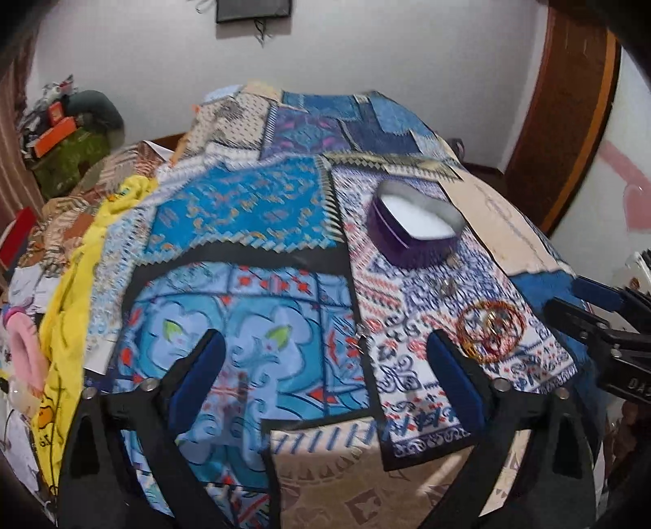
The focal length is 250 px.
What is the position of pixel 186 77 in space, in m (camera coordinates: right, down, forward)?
(-0.797, -1.050, 0.959)

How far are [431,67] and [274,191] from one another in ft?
5.268

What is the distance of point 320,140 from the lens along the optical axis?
0.527 meters

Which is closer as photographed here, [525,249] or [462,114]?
[525,249]

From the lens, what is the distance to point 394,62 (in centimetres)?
111.4

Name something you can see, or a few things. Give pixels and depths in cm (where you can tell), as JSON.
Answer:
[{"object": "wooden door", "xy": [569, 102]}, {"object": "purple heart-shaped jewelry box", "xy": [414, 226], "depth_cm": 22.2}]

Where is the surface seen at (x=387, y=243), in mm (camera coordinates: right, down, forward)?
(52, -16, 209)

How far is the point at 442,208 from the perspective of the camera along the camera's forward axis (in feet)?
0.807

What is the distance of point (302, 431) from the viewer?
119 millimetres

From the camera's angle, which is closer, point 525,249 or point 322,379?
point 322,379

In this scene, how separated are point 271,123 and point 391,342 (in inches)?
23.14

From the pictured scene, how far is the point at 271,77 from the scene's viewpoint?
1.108 m

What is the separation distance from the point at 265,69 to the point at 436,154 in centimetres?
110.9

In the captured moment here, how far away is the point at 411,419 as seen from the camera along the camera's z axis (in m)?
0.117

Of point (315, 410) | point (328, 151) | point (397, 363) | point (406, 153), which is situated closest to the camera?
point (315, 410)

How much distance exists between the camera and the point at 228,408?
0.123 metres

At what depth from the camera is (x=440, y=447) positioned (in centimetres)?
9.8

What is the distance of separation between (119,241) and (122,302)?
11.2 cm
